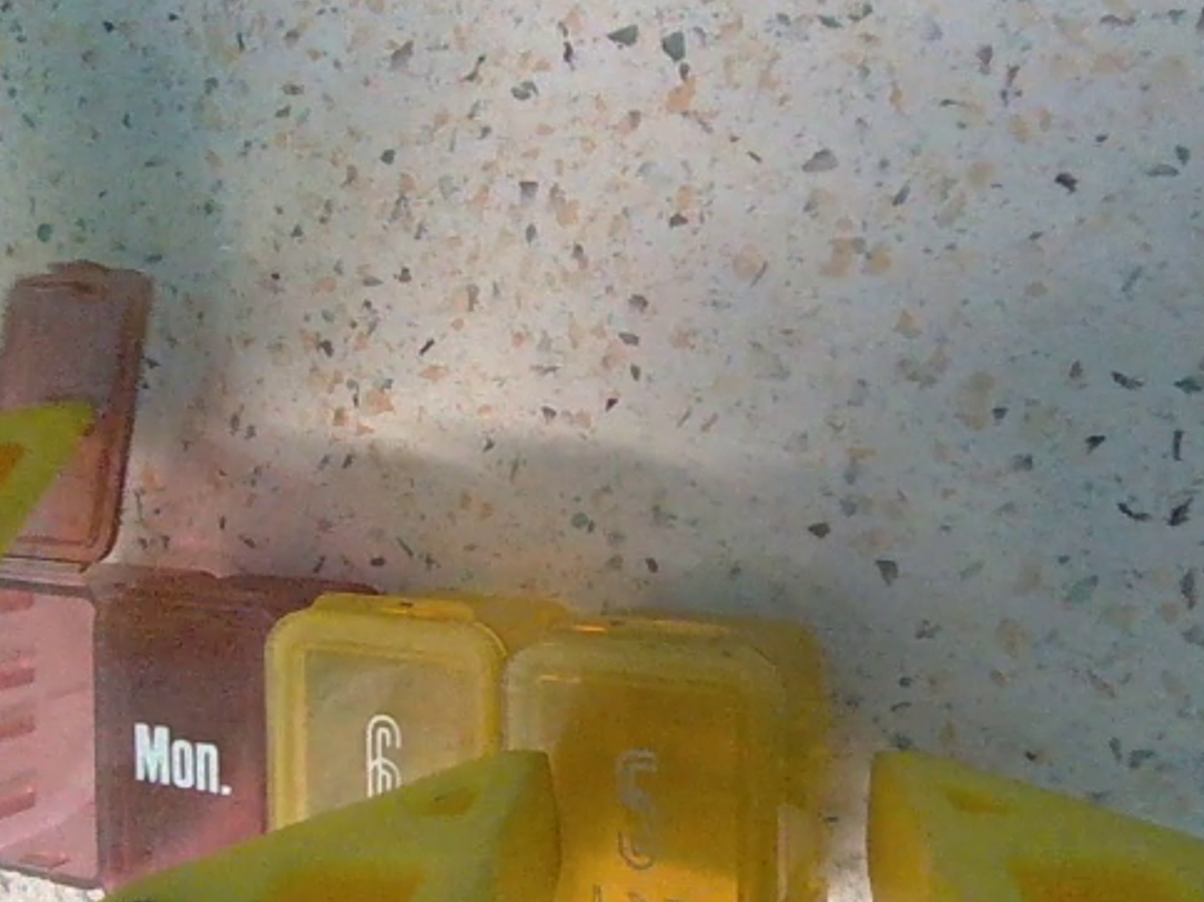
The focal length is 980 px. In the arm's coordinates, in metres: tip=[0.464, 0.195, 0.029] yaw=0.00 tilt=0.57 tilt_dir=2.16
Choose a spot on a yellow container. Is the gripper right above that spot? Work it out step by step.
Yellow container: at (656, 791)
Spot straight below the gripper: (711, 800)
Offset right in the image ≈ -0.004 m
Offset up in the image ≈ 0.002 m
Image right, in the arm's axes = (cos(yaw), sin(yaw)) = (cos(0.00), sin(0.00)) = (1.000, 0.000)
Image up, in the arm's axes = (-sin(yaw), cos(yaw)) = (0.000, 1.000)
Move = offset right × image right + offset up × image up = -0.004 × (1.000, 0.000) + 0.002 × (0.000, 1.000) = (-0.004, 0.002) m
Goal = tip + move = (0.464, 0.195) + (-0.004, 0.002) = (0.460, 0.197) m
Distance to move = √((-0.004)² + 0.002²) = 0.004 m
Lined up (within 0.02 m)? 0.004 < 0.02, so yes
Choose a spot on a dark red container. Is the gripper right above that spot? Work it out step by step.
Dark red container: at (115, 758)
Spot straight below the gripper: (711, 800)
Offset right in the image ≈ -0.076 m
Offset up in the image ≈ -0.003 m
Image right, in the arm's axes = (cos(yaw), sin(yaw)) = (cos(0.00), sin(0.00)) = (1.000, 0.000)
Image up, in the arm's axes = (-sin(yaw), cos(yaw)) = (0.000, 1.000)
Move = offset right × image right + offset up × image up = -0.076 × (1.000, 0.000) + (-0.003) × (0.000, 1.000) = (-0.076, -0.003) m
Goal = tip + move = (0.464, 0.195) + (-0.076, -0.003) = (0.388, 0.192) m
Distance to move = √((-0.076)² + (-0.003)²) = 0.076 m
Lined up (within 0.02 m)? 0.076 ≥ 0.02, so no
